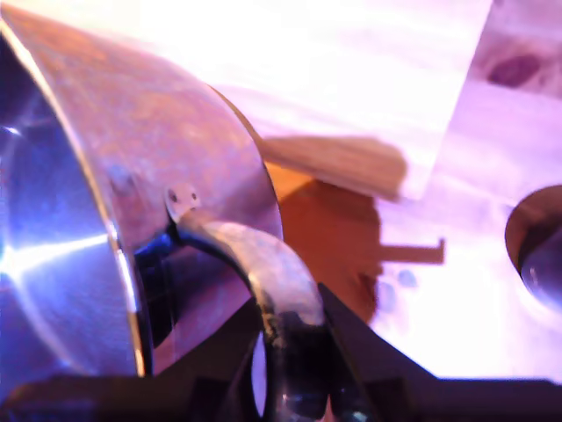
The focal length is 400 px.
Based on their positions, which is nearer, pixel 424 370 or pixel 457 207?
pixel 424 370

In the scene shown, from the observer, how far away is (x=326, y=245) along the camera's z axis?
0.357 m

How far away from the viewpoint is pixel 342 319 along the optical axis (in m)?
0.103

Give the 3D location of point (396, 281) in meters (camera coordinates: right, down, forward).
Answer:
(0.093, 0.060, 0.338)

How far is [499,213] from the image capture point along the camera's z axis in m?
0.323

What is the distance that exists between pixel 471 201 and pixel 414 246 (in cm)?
5.9

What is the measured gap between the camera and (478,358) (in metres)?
0.316

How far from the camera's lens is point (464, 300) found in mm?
323

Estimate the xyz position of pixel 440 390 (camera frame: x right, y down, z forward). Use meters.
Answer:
(0.021, 0.025, 0.055)

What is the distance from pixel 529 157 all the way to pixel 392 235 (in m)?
0.122

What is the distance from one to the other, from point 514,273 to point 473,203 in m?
0.062

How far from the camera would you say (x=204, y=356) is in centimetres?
8.6

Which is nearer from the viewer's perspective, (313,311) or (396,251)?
(313,311)

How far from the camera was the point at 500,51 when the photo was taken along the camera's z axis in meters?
0.326

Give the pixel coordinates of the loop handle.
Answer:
(263, 264)

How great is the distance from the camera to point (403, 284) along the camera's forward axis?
336mm

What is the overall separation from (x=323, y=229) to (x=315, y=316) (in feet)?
0.870
